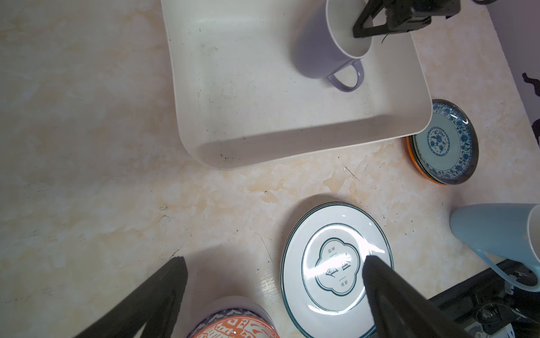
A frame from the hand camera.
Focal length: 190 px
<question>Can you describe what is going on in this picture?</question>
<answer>Seen from a wrist or hand-held gripper camera, a pale tabletop holds cups, plates and a white bin, with another gripper at the top by a cup in the bin.</answer>
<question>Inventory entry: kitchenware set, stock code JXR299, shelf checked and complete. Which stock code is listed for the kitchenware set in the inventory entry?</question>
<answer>JXR299</answer>
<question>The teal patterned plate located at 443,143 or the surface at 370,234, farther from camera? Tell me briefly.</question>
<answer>I think the teal patterned plate located at 443,143.</answer>
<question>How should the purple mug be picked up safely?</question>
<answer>Grip it firmly by the handle or rim and lift it gently so it doesn't knock against the bin.</answer>
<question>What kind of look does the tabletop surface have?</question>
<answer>Mottled, marble-like beige</answer>
